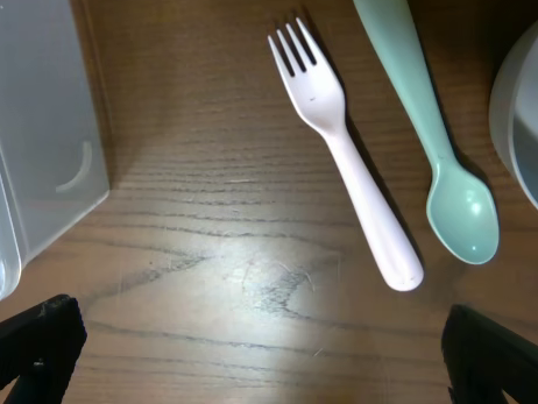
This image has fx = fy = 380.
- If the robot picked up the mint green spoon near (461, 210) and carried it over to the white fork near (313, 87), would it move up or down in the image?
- Up
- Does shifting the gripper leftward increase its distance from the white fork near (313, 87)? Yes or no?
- Yes
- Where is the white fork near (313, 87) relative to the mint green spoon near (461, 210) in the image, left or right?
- Left
